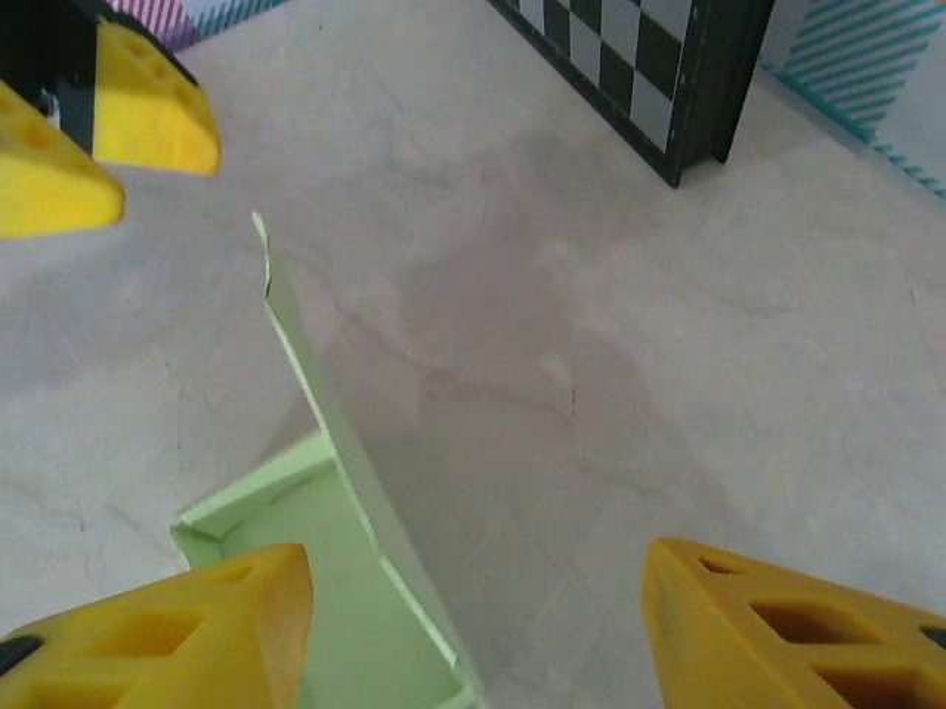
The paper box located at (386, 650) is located 23 cm from the end effector's fingertips.
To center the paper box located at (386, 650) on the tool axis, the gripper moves 4 cm to the left and 19 cm down.
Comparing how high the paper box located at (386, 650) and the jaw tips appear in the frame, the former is lower.
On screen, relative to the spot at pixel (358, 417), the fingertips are lower.
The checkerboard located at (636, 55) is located 37 cm from the end effector's fingertips.
